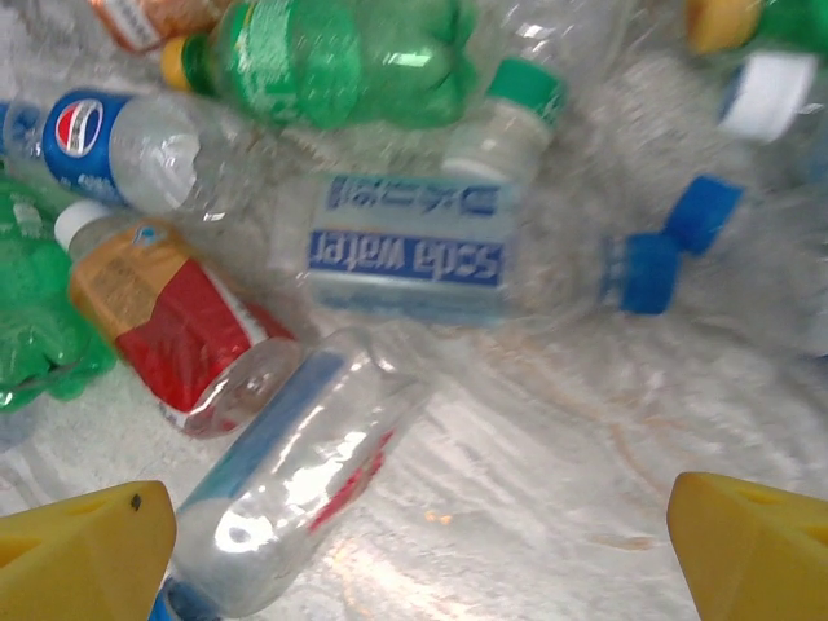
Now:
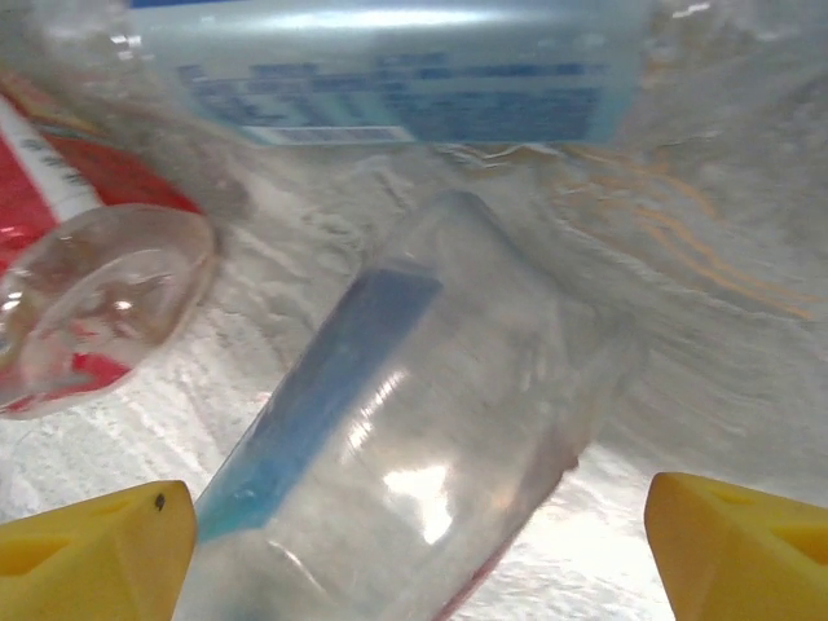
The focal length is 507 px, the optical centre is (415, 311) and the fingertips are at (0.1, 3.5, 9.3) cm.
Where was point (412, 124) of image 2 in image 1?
[412, 318]
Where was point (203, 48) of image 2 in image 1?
[335, 285]
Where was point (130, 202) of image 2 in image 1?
[276, 336]
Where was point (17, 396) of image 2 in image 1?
[203, 427]
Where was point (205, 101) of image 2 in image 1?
[325, 300]
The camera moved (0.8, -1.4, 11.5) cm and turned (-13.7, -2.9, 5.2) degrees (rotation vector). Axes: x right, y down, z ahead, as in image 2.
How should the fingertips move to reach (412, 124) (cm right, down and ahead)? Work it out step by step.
Match in image 1: (412, 318)
Lens distortion: small
With the camera's turn undone = (412, 318) rotated by (13.7, 2.9, -5.2) degrees = (433, 194)
Parallax in y = 194 - 124 = 70 px
Pixels from centre = 194 - 311 = -117 px
Depth = (focal length × move down - pixels from centre × move ahead) / parallax = (507 × (-1.4) - (-117) × 11.5) / 70 = (-709.8 - (-1345.5)) / 70 = 635.7 / 70 = 9.1 cm
Right of the camera = (x - centre x) × depth / focal length = (412 - 415) × 9.1 / 507 = -0.1 cm
Down from the camera = (y - centre y) × depth / focal length = (124 - 311) × 9.1 / 507 = -3.4 cm
Offset = (right, down, depth) - fingertips = (-0.1, -3.4, 9.1) - (0.1, 3.5, 9.3) = (-0.2, -6.9, -0.2) cm
Would the fingertips close on that exact spot? no
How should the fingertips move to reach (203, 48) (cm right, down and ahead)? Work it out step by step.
Match in image 1: (335, 285)
Lens distortion: small
With the camera's turn undone = (335, 285) rotated by (13.7, 2.9, -5.2) degrees = (351, 167)
Parallax in x = 351 - 203 = 148 px
Pixels from centre = 351 - 415 = -64 px
Depth = (focal length × move right - pixels from centre × move ahead) / parallax = (507 × 0.8 - (-64) × 11.5) / 148 = (405.6 - (-736)) / 148 = 1141.6 / 148 = 7.7 cm
Right of the camera = (x - centre x) × depth / focal length = (203 - 415) × 7.7 / 507 = -3.2 cm
Down from the camera = (y - centre y) × depth / focal length = (48 - 311) × 7.7 / 507 = -4.0 cm
Offset = (right, down, depth) - fingertips = (-3.2, -4.0, 7.7) - (0.1, 3.5, 9.3) = (-3.3, -7.5, -1.6) cm
Would the fingertips close on that exact spot? no
